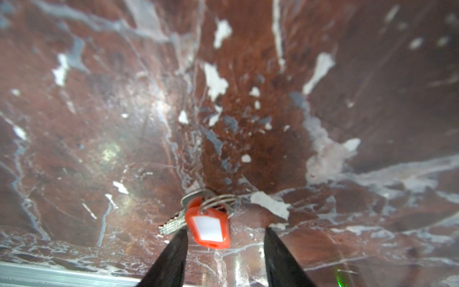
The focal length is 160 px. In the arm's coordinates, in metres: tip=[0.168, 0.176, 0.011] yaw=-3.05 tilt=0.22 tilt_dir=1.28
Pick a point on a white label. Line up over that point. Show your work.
White label: at (208, 224)
Spot straight below the gripper: (221, 237)
Error right in the picture ~ -0.006 m
Error up in the picture ~ 0.018 m
Picture right, in the arm's axes = (cos(yaw), sin(yaw)) = (cos(-3.05), sin(-3.05)) = (-0.996, -0.091)
Picture up, in the arm's axes = (-sin(yaw), cos(yaw)) = (0.091, -0.996)
Move = error right * picture right + error up * picture up = -0.006 * (-0.996, -0.091) + 0.018 * (0.091, -0.996) = (0.008, -0.017) m
Target = tip + move = (0.168, 0.176) + (0.008, -0.017) = (0.176, 0.159) m
Length of the move = sqrt(0.008**2 + (-0.017)**2) = 0.019 m
Lined up before moving (within 0.02 m)? 0.019 < 0.02, so yes
